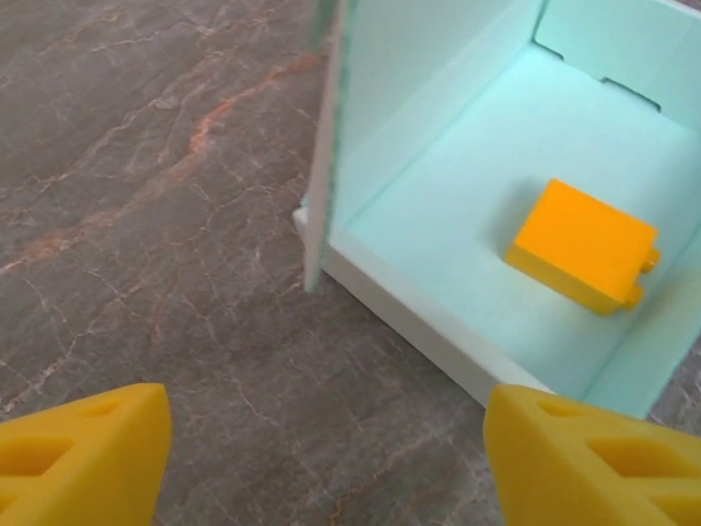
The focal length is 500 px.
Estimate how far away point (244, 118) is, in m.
0.222
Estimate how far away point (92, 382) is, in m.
0.172
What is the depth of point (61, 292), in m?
0.189
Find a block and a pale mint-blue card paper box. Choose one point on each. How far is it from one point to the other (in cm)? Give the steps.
Block: at (576, 244), depth ≈ 16.6 cm
Pale mint-blue card paper box: at (498, 70), depth ≈ 21.7 cm
Offset across the image ≈ 7.5 cm
Depth offset = 21.7 - 16.6 = 5.1 cm
Total distance = √(offset across the image² + depth offset²) = √(7.5² + 5.1²) = 9.1 cm
